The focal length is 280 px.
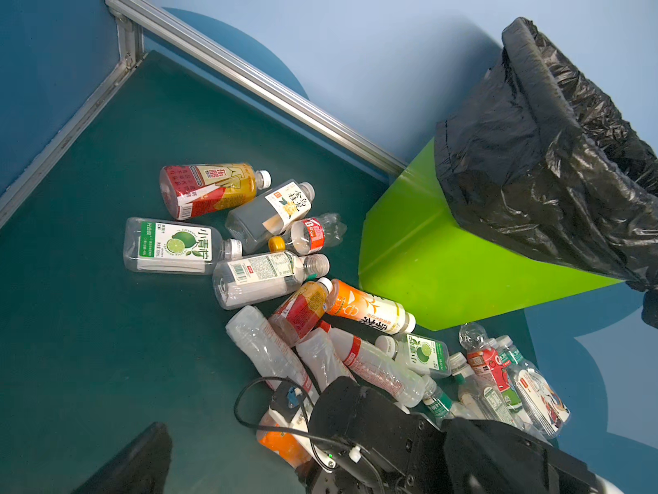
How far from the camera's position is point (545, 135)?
0.989 ft

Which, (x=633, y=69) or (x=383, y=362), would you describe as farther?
(x=633, y=69)

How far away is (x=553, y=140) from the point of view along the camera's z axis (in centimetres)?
29.3

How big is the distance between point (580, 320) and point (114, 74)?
116.5cm

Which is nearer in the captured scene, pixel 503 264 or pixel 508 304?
pixel 503 264

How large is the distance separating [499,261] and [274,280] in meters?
0.340

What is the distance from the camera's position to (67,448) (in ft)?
0.844

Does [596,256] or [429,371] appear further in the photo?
[429,371]

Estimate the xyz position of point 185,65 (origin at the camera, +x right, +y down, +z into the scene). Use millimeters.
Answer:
(-302, -350, 582)

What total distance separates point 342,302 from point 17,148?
498mm

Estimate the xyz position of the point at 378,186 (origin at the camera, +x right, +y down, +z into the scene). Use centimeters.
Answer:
(12.5, -14.1, 74.1)

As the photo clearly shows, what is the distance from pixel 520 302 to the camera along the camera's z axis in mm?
494

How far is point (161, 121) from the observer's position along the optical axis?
1.620 feet

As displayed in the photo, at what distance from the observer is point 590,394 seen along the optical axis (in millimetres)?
694

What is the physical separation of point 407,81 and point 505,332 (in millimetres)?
616

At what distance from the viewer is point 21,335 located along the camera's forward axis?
0.277 meters

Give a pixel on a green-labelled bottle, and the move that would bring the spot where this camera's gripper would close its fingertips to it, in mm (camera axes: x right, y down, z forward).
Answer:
(175, 245), offset (-207, -58, 281)

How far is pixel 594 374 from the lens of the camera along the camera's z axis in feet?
2.303
